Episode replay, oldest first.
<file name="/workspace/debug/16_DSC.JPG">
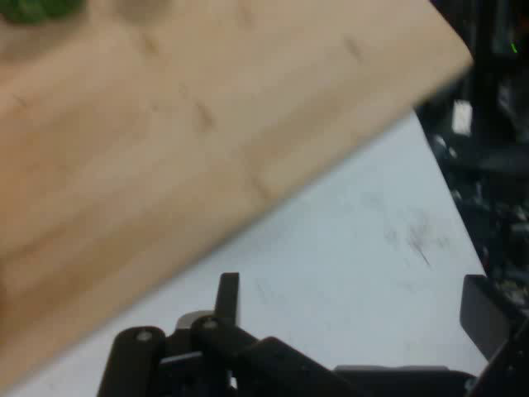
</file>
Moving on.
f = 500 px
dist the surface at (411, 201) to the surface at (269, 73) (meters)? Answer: 0.142
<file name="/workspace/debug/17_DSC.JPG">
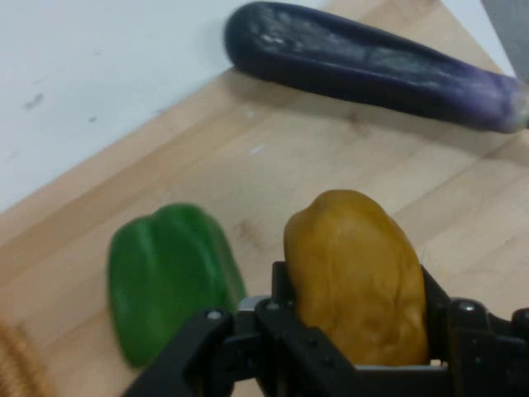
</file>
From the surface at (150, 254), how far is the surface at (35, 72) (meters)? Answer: 0.179
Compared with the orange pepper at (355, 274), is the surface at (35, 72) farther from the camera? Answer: Yes
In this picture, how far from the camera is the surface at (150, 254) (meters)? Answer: 0.257
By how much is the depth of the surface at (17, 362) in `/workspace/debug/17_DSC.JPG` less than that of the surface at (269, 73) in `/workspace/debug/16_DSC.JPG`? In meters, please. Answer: 0.083
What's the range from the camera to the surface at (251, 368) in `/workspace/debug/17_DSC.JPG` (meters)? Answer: 0.129
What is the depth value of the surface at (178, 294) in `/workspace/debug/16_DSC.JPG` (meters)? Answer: 0.349
